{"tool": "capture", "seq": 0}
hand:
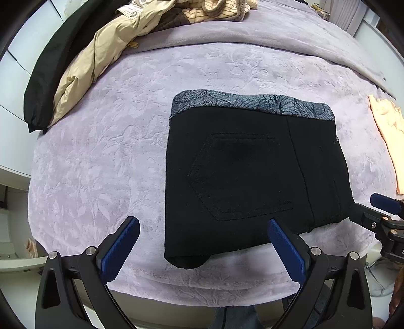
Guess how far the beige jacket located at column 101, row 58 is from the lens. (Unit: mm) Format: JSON {"result_mm": 248}
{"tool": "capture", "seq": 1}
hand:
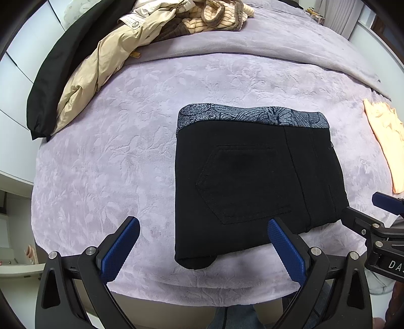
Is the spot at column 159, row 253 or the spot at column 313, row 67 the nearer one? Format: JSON {"result": "spot at column 159, row 253"}
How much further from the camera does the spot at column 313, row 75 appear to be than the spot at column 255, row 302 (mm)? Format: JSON {"result_mm": 121}
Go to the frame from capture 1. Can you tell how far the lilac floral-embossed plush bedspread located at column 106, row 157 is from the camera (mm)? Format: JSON {"result_mm": 278}
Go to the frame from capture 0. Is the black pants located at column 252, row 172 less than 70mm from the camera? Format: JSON {"result": false}
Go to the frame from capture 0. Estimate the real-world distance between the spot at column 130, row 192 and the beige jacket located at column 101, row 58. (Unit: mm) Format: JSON {"result_mm": 349}
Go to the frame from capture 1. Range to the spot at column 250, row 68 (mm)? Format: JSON {"result_mm": 305}
